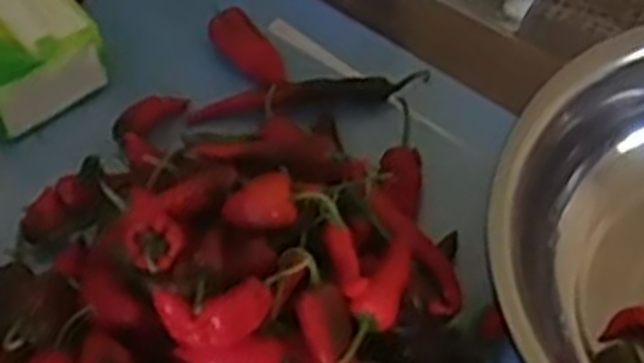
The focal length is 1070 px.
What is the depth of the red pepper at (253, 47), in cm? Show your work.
Opposite edges: (215, 15), (280, 85)
True span ≈ 7.4 cm
Apparent span = √((280 - 215)² + (85 - 15)²) = 96 px
Distance from the camera = focal length × true span / apparent span = 1070 × 7.4 / 96 = 82.5 cm
